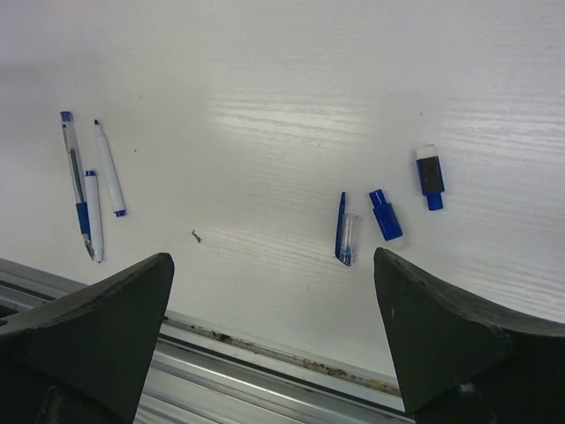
Input: How far is point (x=230, y=138) from point (x=403, y=298)? Measure in centimetres.
Output: Roughly 19.4cm.
Input: How far is point (x=365, y=51) from point (x=353, y=43)? Measure in centimetres.
Output: Roughly 1.0cm.
Input: How far is point (x=483, y=61) from point (x=136, y=26)? Measure in centimetres.
Output: Roughly 26.1cm.
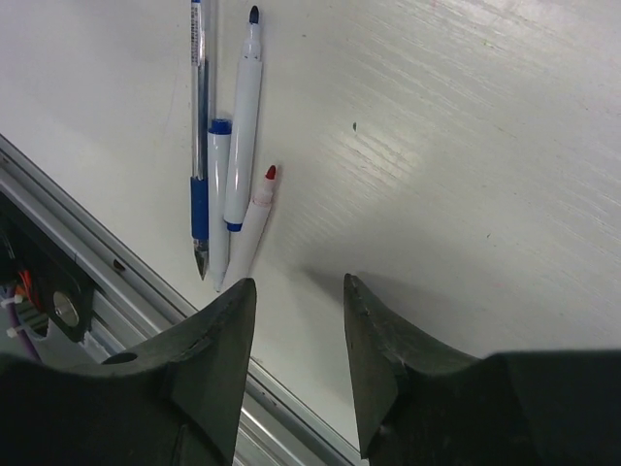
Input: How far is point (x=59, y=359) from point (x=374, y=398)? Measure in centimetres.
Output: Roughly 37.6cm.
Input: How far is point (x=169, y=448) from point (x=55, y=193)? Measure in centimetres.
Output: Roughly 25.5cm.
Input: How far is point (x=197, y=123) from point (x=557, y=184)? Measure in centimetres.
Output: Roughly 13.4cm.
